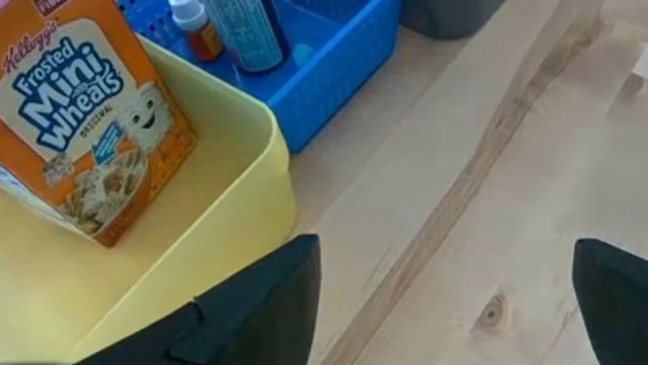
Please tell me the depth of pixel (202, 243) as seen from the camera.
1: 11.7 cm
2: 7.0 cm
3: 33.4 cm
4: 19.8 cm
4
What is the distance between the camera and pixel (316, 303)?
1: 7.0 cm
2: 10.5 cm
2
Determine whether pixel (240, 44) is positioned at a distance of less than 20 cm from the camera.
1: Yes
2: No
2
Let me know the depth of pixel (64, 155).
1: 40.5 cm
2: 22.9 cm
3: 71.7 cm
2
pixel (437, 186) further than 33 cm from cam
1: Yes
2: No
2
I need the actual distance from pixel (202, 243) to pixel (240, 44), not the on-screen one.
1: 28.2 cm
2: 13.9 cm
2
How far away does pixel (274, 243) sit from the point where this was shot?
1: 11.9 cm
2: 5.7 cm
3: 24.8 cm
3
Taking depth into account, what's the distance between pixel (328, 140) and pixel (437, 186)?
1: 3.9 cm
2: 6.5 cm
2
